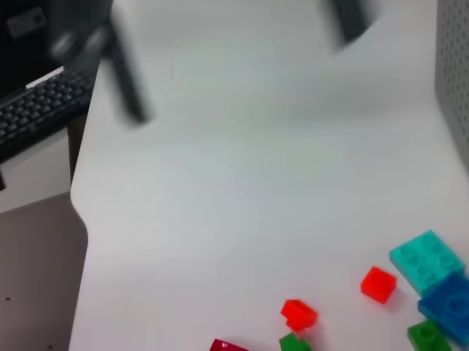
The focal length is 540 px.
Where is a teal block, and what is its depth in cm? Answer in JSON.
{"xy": [427, 256], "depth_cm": 32.7}
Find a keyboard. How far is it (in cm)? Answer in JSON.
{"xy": [13, 126], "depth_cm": 86.6}
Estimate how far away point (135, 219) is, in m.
0.416
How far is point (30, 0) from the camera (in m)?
0.736
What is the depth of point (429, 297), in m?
0.310
